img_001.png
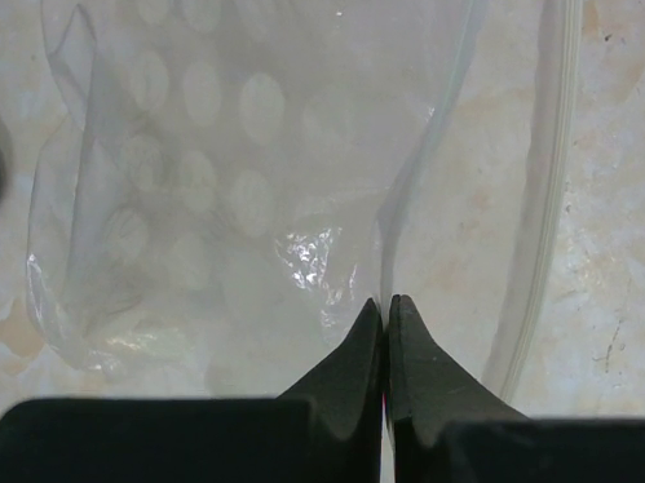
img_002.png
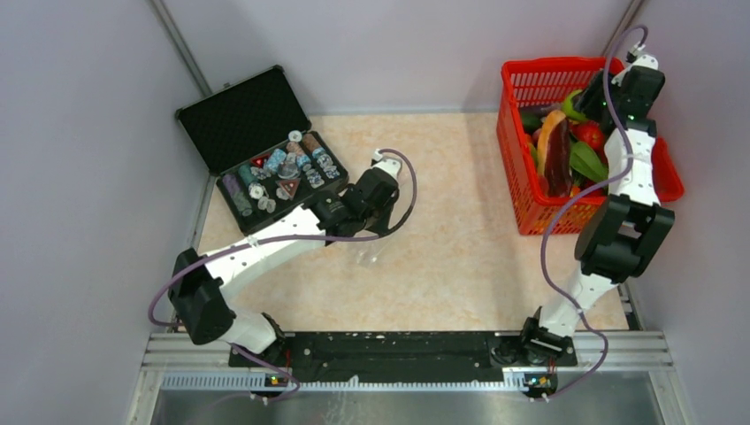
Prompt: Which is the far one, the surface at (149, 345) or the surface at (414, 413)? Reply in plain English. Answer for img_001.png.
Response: Farther: the surface at (149, 345)

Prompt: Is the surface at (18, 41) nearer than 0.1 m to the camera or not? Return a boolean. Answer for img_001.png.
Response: False

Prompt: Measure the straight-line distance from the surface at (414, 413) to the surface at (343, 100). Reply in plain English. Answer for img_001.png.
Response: The distance is about 0.245 m.

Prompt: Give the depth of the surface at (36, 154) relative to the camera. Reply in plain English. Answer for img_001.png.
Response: The surface at (36, 154) sits about 0.310 m away.

